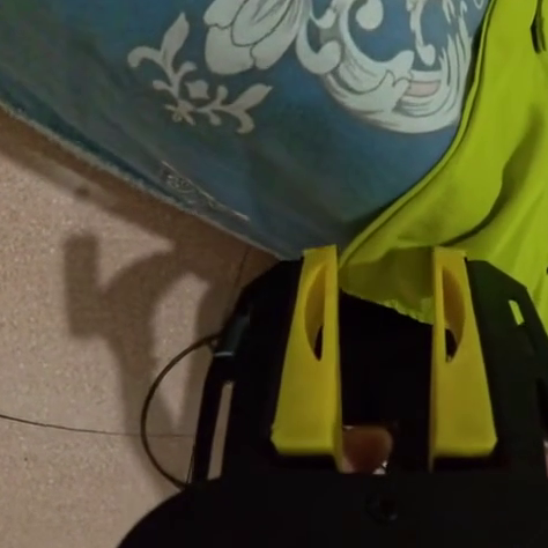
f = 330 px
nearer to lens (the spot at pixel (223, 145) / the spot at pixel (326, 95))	the spot at pixel (326, 95)
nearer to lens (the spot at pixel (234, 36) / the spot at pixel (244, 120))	the spot at pixel (234, 36)
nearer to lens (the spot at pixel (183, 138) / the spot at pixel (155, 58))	the spot at pixel (155, 58)
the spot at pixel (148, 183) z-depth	373 mm
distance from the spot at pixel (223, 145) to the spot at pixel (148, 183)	233 mm
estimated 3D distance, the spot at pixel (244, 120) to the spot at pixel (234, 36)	44 mm
